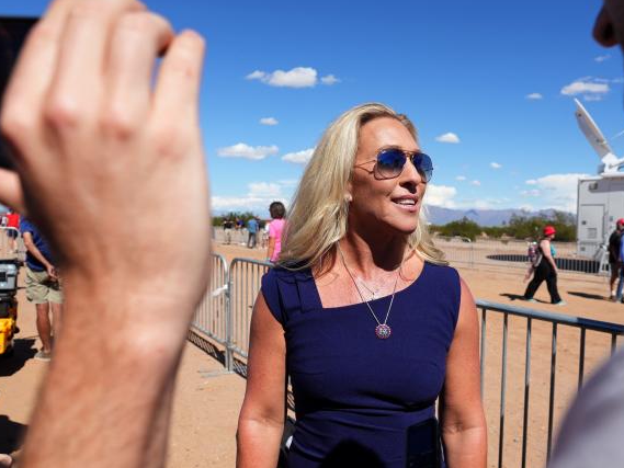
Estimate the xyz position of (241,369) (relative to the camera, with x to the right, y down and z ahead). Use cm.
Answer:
(-94, 183, 714)

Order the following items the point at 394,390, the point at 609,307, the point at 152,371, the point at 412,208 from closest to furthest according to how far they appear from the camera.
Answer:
the point at 152,371, the point at 394,390, the point at 412,208, the point at 609,307

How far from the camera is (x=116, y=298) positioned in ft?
2.32

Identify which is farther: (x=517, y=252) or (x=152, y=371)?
(x=517, y=252)

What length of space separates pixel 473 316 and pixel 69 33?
199cm

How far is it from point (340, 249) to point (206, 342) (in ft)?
20.8

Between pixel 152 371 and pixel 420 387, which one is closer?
pixel 152 371

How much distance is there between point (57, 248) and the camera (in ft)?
2.34

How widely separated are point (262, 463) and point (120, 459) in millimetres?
1607

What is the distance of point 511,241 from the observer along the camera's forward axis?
45881mm

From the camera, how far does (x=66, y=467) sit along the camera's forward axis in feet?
2.14

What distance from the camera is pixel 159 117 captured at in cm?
71

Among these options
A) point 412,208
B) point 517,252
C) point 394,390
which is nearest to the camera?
point 394,390

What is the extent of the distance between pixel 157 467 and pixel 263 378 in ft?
4.86

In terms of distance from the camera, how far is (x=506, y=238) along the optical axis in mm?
48910

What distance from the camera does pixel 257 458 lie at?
84.0 inches

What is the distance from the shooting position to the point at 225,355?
7512 millimetres

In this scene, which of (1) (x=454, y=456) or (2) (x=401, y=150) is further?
(2) (x=401, y=150)

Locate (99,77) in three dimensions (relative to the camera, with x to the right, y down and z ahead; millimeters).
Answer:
(-267, -195, 687)

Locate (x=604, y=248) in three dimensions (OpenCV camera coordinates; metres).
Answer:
(11.68, 0.61, 21.80)

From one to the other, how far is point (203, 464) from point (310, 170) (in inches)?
128

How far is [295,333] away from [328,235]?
54cm

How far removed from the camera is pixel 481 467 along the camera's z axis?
2.15 meters
